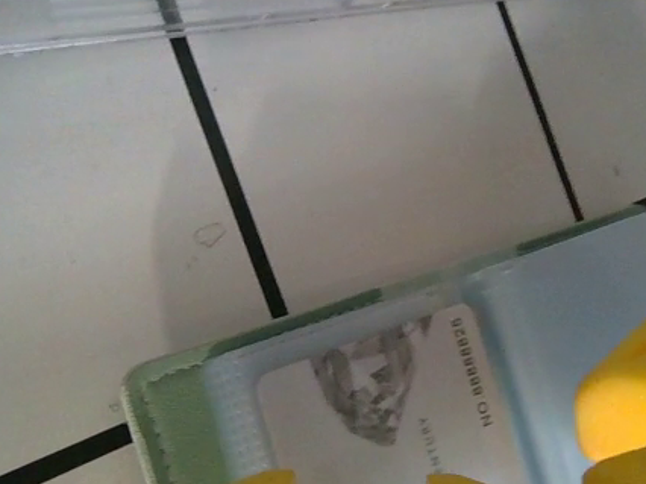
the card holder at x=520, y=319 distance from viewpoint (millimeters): 148
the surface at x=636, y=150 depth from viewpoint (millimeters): 194
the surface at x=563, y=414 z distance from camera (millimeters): 145
